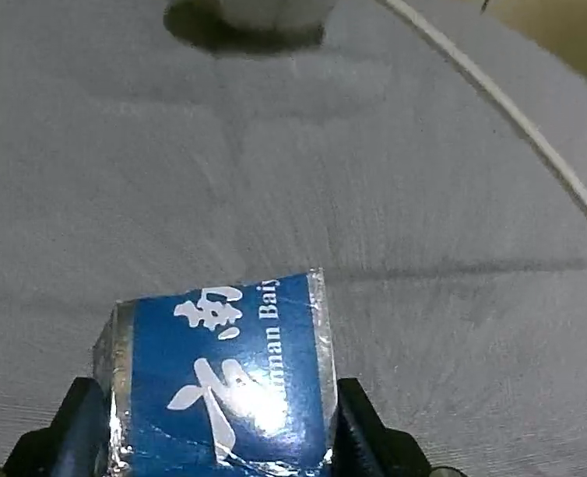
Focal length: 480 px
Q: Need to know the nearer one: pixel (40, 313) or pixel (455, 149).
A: pixel (40, 313)
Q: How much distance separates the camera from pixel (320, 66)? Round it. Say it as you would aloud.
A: thirty-one centimetres
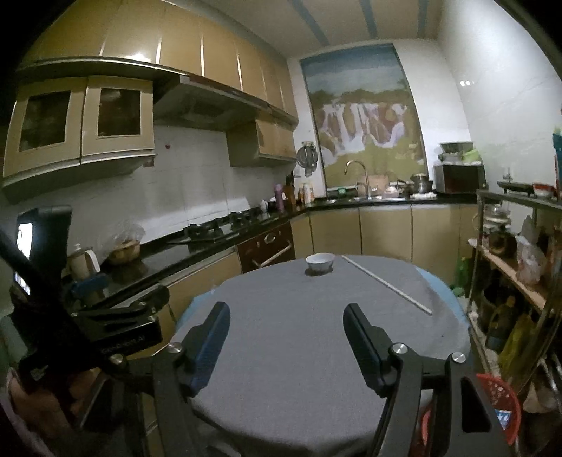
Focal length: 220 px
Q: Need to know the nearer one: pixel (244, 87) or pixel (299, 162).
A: pixel (244, 87)
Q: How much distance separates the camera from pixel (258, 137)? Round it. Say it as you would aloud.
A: one hundred sixty centimetres
